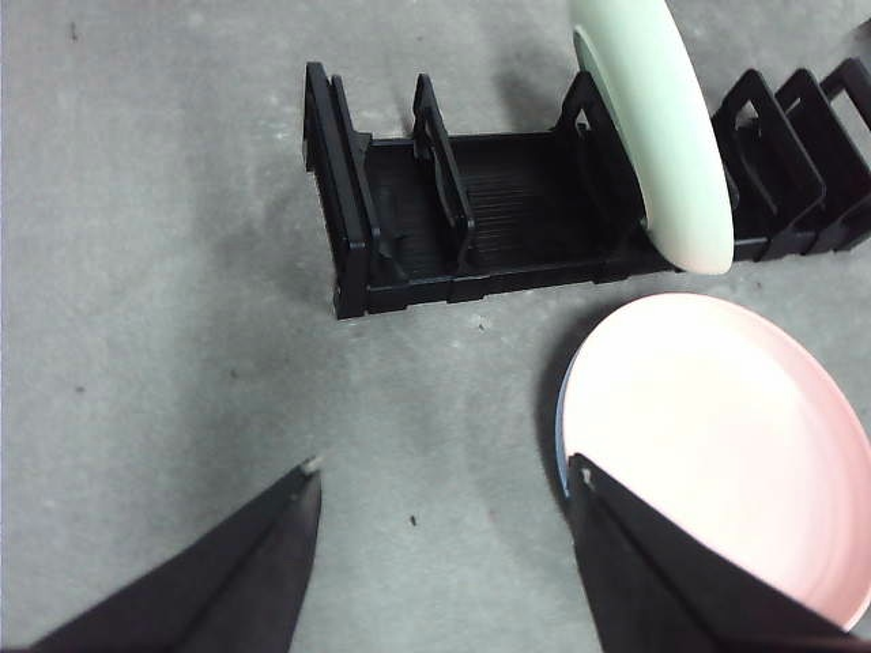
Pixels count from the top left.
Q1. State the distance between the gripper fingertips and the black rack near column 437, row 216. In cm, please. Round it. Digits only.
A1. 29

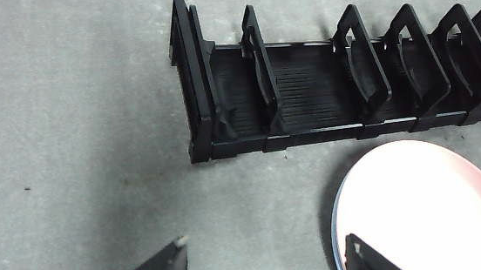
Q2. State the distance between the gripper fingertips and the pink plate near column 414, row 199. In cm, please. Round it. Digits only.
A2. 31

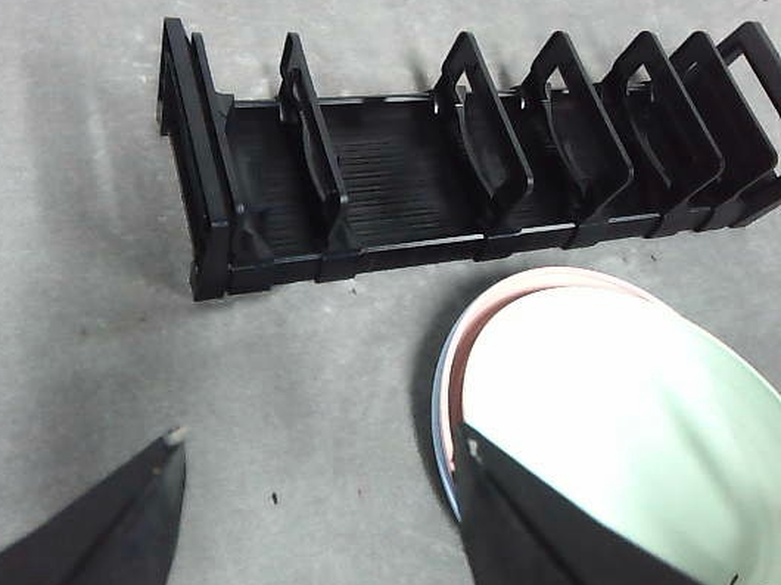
Q3. State the distance between the gripper fingertips and the black rack near column 304, row 186. In cm, please. Round it. Digits only.
A3. 28

